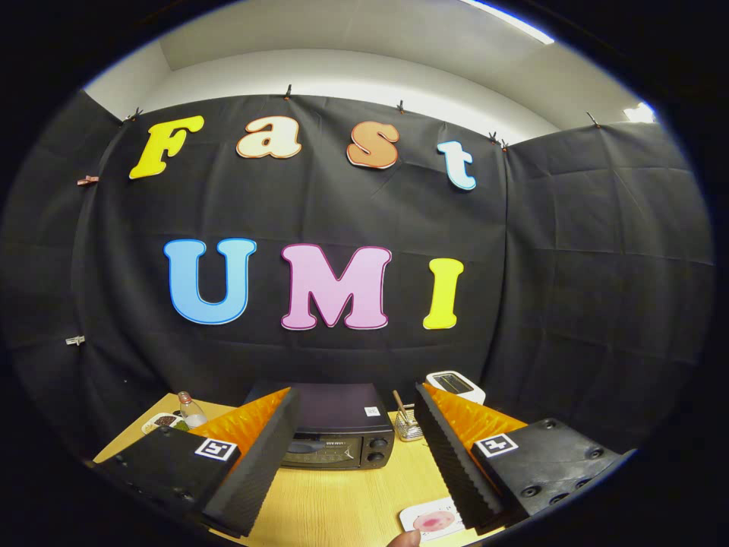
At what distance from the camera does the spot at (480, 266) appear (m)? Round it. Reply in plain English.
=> Depth: 0.95 metres.
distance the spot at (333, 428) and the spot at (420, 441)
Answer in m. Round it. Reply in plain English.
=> About 0.33 metres, straight-line.
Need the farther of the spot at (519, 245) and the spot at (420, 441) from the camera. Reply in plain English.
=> The spot at (519, 245) is the more distant one.
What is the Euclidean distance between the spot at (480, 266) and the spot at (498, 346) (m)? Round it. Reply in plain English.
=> About 0.43 metres apart.
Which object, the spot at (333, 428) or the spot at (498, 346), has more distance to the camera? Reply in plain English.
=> The spot at (498, 346) is the farther one.
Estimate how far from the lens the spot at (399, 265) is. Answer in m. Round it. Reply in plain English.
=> About 0.85 metres.
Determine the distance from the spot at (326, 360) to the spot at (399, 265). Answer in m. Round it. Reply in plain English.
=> approx 0.45 metres
